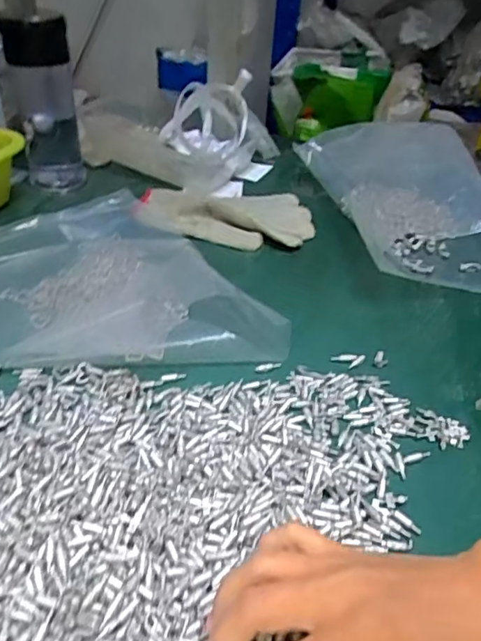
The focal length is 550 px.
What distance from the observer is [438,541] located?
322mm

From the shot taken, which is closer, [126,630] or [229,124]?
[126,630]

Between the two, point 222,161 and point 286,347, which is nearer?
point 286,347

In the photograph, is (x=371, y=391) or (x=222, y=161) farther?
(x=222, y=161)

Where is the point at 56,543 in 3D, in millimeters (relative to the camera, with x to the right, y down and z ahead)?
(-99, 120, 295)

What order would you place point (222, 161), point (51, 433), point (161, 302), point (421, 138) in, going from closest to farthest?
1. point (51, 433)
2. point (161, 302)
3. point (421, 138)
4. point (222, 161)

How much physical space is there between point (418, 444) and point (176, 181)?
496 mm

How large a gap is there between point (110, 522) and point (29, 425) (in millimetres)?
104

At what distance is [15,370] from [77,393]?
56 millimetres

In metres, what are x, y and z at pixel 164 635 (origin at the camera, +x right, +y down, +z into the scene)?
(-0.036, 0.152, 0.263)

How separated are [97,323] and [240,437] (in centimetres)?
16.2

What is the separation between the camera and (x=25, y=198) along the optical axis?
671 mm

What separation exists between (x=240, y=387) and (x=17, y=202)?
1.341 ft

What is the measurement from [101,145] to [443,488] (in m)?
0.606

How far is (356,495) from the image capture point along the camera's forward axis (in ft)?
1.115

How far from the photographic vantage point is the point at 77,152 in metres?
0.703

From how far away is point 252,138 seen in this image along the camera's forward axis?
0.799 metres

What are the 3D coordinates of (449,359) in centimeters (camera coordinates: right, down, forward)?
(17.2, 3.2, 45.0)

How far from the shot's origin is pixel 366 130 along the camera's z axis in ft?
2.063

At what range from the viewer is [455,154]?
26.03 inches

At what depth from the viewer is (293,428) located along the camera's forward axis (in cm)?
38.2

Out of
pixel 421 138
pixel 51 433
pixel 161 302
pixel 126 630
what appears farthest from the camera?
pixel 421 138

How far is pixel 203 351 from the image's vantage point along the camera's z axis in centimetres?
43.3
